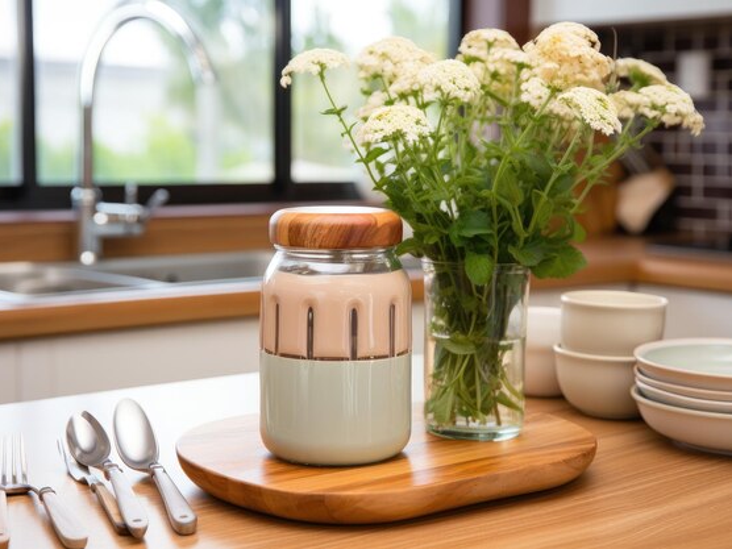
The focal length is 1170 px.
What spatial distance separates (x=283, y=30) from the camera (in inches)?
133

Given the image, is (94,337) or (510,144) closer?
(510,144)

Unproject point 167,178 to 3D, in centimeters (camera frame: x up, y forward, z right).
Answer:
(27, 327, -55)

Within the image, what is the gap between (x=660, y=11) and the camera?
318cm

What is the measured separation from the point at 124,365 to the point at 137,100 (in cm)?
119

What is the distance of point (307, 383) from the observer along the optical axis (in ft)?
3.42

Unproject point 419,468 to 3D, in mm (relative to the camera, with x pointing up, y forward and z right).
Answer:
(-177, 1070, 49)

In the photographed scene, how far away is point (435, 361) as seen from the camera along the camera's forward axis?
119 cm

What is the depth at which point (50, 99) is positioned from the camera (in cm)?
300

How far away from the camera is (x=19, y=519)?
3.22 ft

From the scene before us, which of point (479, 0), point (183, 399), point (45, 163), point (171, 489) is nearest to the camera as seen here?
point (171, 489)

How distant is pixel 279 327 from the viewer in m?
1.05

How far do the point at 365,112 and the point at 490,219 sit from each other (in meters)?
0.18

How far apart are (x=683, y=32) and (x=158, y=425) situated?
2.74 metres

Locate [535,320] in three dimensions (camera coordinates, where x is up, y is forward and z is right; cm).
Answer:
(-6, 147, 21)

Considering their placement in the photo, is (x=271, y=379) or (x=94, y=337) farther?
(x=94, y=337)

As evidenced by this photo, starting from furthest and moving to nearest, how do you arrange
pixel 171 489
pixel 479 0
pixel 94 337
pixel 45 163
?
pixel 479 0
pixel 45 163
pixel 94 337
pixel 171 489

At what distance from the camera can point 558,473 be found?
1094 millimetres

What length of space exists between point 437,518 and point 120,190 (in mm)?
2250

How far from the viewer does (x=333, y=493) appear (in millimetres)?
986

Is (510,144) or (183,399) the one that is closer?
(510,144)

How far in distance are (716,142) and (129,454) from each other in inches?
112

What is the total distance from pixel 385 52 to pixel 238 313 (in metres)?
1.21
